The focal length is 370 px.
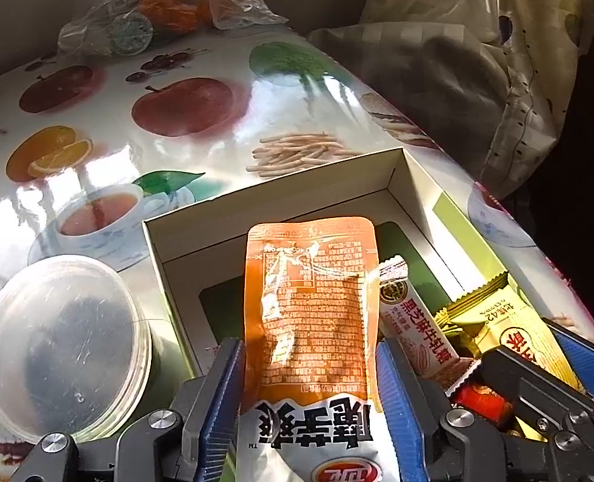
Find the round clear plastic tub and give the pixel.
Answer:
(62,343)

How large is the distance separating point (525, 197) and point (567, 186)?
18.0 cm

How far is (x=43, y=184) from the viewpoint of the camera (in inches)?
8.48

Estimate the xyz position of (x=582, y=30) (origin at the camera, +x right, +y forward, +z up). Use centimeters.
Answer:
(41.8, 36.2, 31.8)

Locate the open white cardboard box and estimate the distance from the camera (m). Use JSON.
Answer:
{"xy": [274, 204], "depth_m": 0.192}

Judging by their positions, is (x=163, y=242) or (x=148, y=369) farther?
(x=163, y=242)

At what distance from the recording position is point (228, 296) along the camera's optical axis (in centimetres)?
17.8

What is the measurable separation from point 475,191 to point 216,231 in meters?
0.176

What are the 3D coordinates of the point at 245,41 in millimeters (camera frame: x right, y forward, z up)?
(-54, 343, 206)

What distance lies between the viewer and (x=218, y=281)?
7.13 inches

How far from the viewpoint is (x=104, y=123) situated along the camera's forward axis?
256mm

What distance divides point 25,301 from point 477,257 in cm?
20.3

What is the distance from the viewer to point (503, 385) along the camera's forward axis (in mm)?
116

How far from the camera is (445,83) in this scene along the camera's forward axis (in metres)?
0.474

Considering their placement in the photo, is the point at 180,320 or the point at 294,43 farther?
the point at 294,43

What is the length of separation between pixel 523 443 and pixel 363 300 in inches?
3.04

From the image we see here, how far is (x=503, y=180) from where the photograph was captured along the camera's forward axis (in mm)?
487

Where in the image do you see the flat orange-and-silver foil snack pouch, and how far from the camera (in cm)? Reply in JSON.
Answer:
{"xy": [310, 331], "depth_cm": 12.7}

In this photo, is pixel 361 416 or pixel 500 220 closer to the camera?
pixel 361 416

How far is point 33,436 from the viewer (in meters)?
0.083
